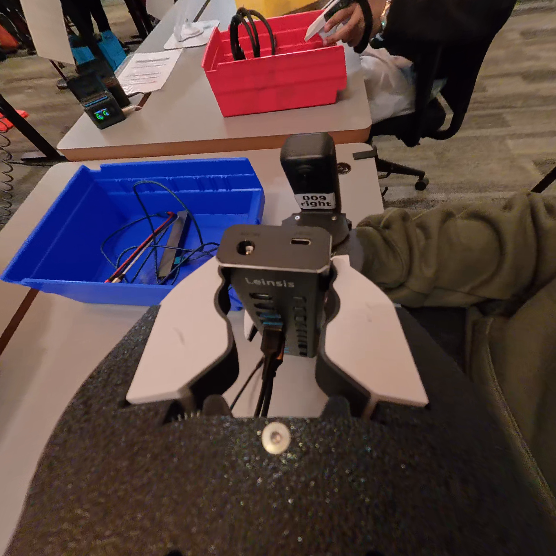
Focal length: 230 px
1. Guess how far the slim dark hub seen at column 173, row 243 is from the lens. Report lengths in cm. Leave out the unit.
39.4
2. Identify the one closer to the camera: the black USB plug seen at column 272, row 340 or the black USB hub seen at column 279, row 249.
black USB hub
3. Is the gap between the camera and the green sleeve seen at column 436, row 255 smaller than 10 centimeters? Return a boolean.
false
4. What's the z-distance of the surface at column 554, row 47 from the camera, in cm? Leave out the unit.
187.7
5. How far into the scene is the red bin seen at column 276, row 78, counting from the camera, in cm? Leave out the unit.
48.4
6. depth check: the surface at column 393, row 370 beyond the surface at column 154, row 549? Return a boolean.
true
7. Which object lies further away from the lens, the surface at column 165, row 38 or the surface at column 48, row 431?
surface at column 165, row 38
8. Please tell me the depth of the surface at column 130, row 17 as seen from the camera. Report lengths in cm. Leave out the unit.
344.6
